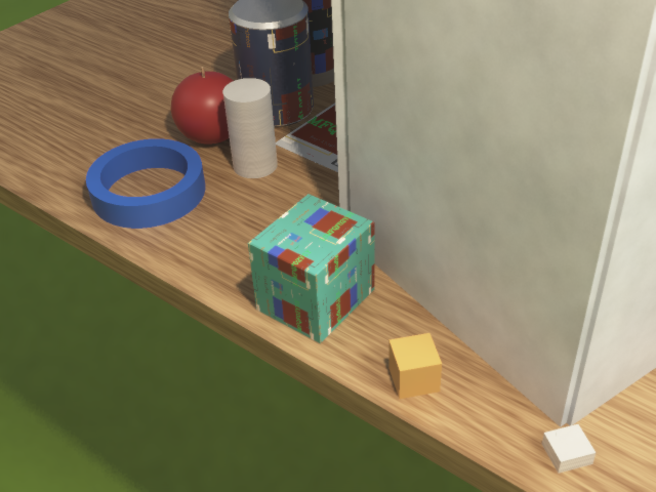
Prompt: Find the distance between the spot at (313, 163) and the block at (414, 365). Measure in centimetres. Format: JSON
Response: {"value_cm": 28.3}

Prompt: Compared with the block at (414, 365), is the cylinder at (250, 127) farther from the camera? Format: JSON
Response: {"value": true}

Prompt: What's the camera's distance to the spot at (39, 1) in centimetres? Format: JSON
Response: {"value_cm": 259.6}

Prompt: Would the spot at (180, 456) be farther from the viewpoint than the spot at (383, 264)? Format: JSON
Response: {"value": true}

